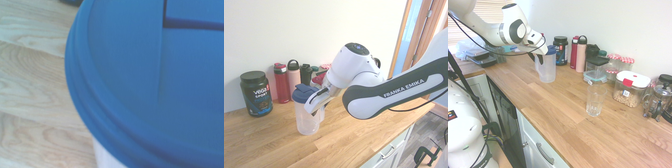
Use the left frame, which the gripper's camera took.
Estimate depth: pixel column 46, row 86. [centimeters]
34 centimeters
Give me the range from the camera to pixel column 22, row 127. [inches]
12 inches
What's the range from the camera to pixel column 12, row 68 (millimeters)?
358 millimeters
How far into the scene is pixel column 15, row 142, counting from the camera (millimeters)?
303 millimeters
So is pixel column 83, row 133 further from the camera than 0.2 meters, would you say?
Yes
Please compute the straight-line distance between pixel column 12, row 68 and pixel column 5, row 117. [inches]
3 inches
